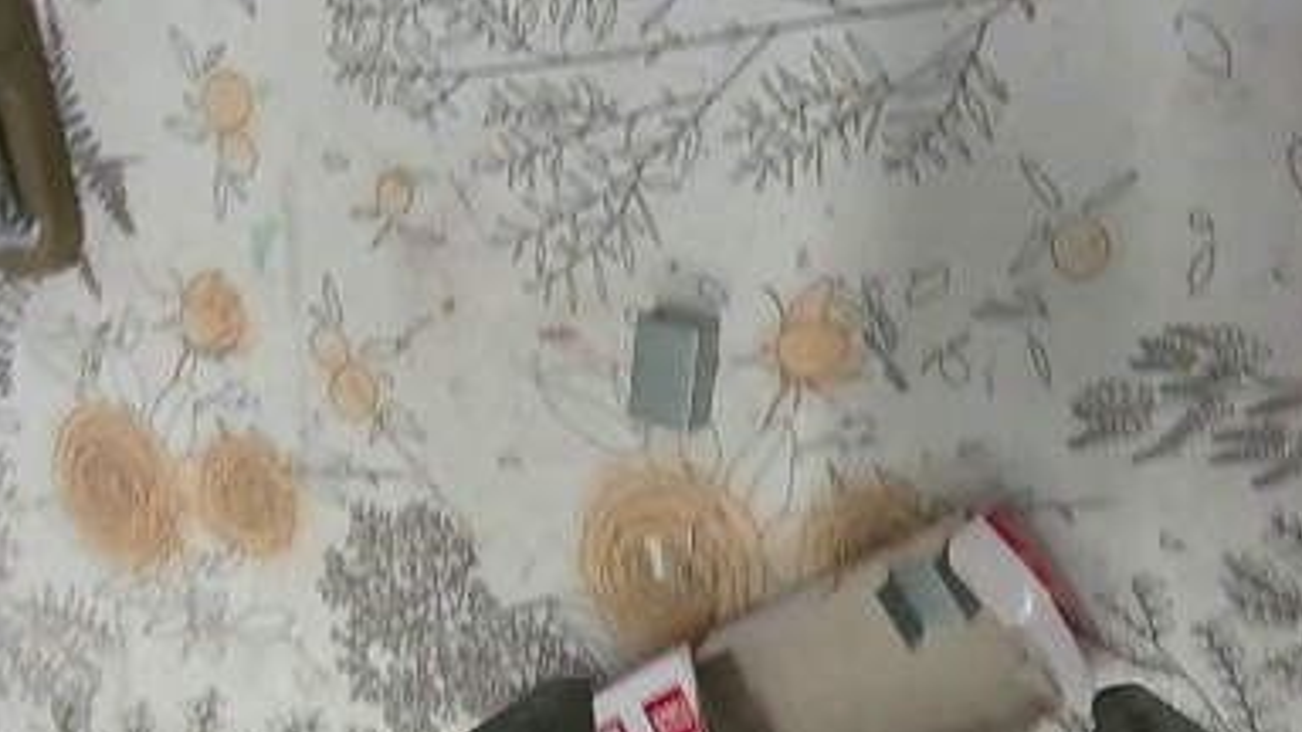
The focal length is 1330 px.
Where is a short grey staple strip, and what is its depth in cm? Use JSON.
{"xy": [673, 364], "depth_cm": 23.7}
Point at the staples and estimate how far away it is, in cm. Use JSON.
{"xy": [835, 693], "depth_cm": 24.1}
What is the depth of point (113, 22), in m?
0.265
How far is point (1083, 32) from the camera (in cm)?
19.5
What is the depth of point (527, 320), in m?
0.248
